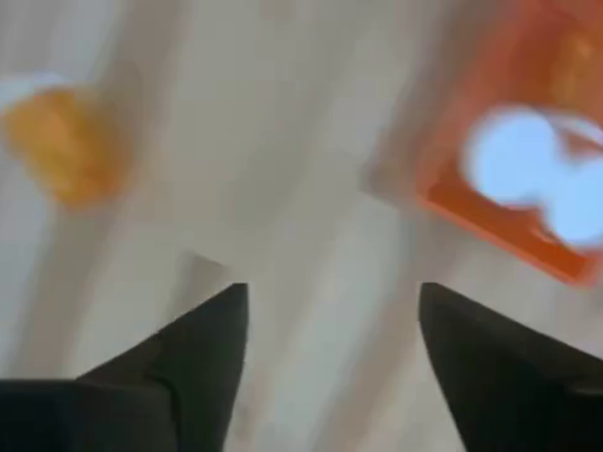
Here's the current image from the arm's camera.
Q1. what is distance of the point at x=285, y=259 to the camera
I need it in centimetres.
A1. 26.8

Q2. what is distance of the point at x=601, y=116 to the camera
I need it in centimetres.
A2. 23.8

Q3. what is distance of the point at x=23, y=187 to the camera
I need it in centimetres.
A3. 25.1

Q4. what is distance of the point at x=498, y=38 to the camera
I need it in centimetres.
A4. 24.4

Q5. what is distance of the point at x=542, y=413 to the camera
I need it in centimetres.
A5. 6.1

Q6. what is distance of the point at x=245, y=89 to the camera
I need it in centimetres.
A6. 24.5

